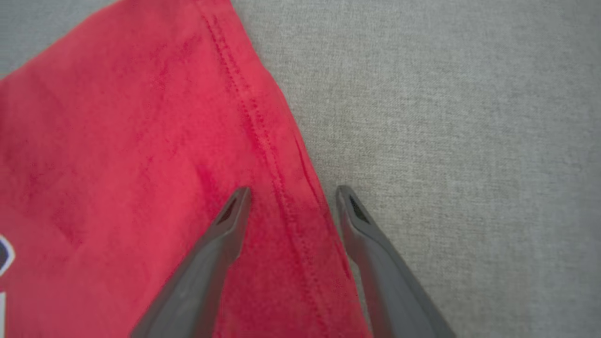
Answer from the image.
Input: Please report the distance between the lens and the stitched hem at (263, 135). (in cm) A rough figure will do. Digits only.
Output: 11
